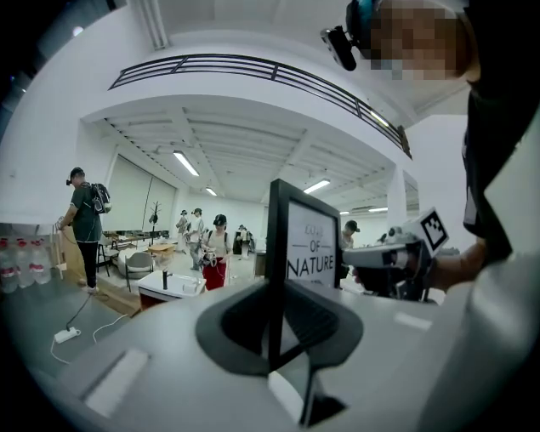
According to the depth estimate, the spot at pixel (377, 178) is 226 cm from the camera.
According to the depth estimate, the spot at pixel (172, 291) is 87 cm from the camera.
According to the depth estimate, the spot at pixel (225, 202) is 512 cm from the camera.
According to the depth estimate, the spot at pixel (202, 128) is 181 cm from the camera.
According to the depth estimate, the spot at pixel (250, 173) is 361 cm from the camera.
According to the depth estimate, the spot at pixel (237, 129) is 183 cm from the camera.
